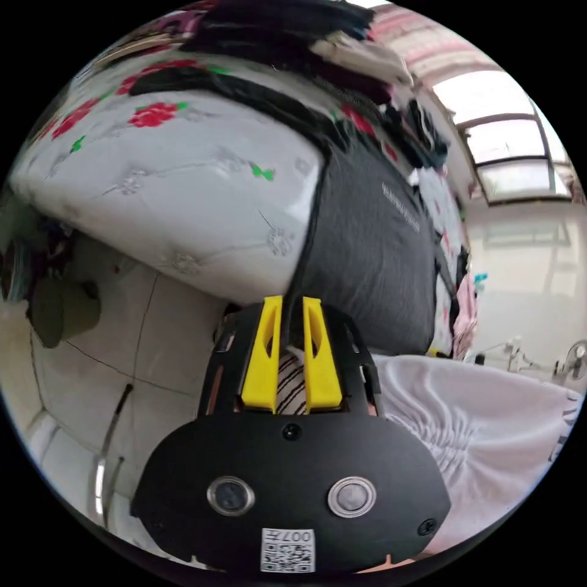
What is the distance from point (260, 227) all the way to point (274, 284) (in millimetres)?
83

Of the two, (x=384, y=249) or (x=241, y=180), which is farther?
(x=384, y=249)

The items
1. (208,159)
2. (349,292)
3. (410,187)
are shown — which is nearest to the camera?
(208,159)

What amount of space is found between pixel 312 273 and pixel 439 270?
0.721 metres

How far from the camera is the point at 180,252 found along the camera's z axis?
7.21 inches

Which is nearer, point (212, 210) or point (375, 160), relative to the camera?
point (212, 210)

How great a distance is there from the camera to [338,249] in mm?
290

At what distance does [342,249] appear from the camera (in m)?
0.295

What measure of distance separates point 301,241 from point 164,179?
220 millimetres

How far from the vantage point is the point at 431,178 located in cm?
82.0

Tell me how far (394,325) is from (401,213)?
0.341 metres

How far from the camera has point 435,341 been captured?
0.633 m

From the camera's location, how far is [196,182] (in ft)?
0.575

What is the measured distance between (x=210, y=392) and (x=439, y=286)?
0.955m

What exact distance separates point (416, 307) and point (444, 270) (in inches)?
19.43

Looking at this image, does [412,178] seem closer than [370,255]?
No

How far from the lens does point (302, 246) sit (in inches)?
10.13

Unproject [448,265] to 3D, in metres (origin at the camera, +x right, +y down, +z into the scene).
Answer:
(0.957, -0.208, 0.814)

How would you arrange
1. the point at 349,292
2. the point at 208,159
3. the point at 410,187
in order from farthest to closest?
the point at 410,187 > the point at 349,292 > the point at 208,159

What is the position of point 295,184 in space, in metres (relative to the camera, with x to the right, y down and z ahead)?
(-0.002, -0.195, 0.258)

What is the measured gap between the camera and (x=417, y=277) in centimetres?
46.8

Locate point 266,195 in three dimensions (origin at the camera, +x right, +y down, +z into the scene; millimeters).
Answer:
(-44, -153, 229)

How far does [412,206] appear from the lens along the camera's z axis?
49.3cm
